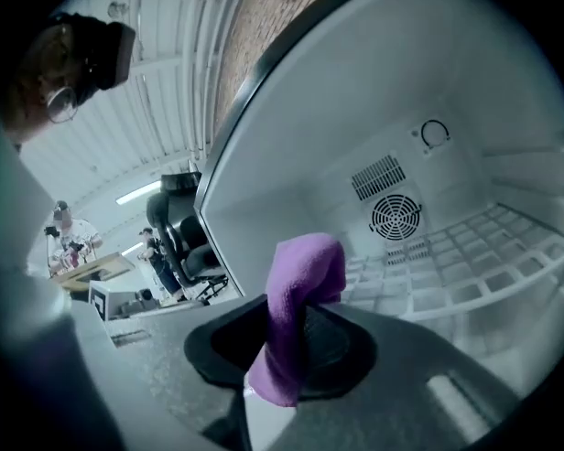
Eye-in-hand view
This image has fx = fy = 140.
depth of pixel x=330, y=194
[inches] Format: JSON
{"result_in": 10.4}
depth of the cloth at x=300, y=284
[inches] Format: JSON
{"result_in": 3.5}
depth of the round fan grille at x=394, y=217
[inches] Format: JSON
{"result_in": 7.6}
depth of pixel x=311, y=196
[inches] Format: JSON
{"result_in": 11.5}
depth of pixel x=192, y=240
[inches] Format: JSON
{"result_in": 29.2}
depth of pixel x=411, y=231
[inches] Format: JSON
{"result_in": 7.0}
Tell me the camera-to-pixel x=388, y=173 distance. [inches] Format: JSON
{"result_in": 7.1}
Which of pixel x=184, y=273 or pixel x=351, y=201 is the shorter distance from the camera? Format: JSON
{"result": "pixel x=351, y=201"}
